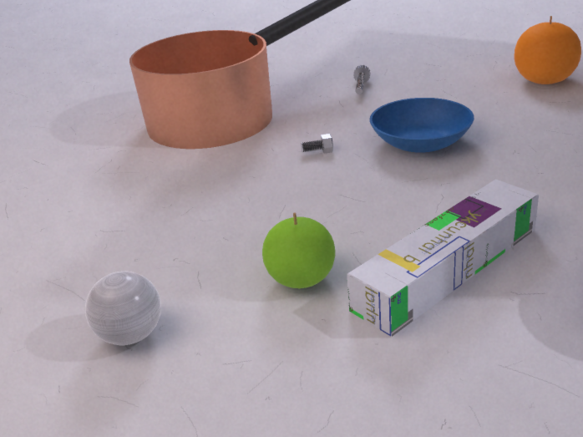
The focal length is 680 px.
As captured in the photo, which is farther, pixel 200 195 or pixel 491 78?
pixel 491 78

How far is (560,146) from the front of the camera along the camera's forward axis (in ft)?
2.451

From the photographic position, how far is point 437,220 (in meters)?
0.574

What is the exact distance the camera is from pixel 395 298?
19.56 inches

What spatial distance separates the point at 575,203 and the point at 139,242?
42.0 cm

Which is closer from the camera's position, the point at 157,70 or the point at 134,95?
the point at 157,70

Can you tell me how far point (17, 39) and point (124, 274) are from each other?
3.229ft

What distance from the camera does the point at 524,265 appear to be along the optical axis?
1.876 feet

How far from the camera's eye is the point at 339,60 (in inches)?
41.61

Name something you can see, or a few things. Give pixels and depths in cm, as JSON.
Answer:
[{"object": "pot", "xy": [215, 93], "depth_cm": 79.5}, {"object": "bowl", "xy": [422, 123], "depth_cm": 81.6}, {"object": "bolt", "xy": [361, 77], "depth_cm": 94.1}]

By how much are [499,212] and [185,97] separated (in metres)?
0.395

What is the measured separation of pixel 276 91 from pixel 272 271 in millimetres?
471

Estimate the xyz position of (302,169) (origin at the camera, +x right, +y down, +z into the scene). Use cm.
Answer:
(1.3, -5.5, 75.9)

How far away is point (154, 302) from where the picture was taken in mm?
519

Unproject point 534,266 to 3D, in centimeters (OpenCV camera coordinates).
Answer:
(20.5, 4.1, 56.9)

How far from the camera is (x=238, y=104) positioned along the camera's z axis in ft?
2.673

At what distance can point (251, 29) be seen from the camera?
1244 mm

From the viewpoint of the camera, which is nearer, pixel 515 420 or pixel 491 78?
pixel 515 420
